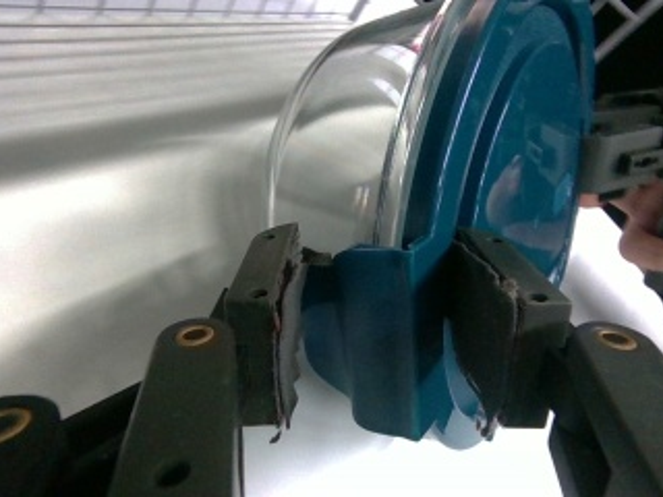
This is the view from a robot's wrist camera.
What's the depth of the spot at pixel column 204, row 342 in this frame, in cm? 6.7 centimeters
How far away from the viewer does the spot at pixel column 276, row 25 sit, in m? 0.284 meters
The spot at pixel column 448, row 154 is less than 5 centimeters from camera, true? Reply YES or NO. NO
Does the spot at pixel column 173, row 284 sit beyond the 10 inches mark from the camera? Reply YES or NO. NO
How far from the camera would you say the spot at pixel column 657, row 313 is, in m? 0.417 meters
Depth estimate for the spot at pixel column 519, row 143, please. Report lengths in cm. 13.5 centimeters
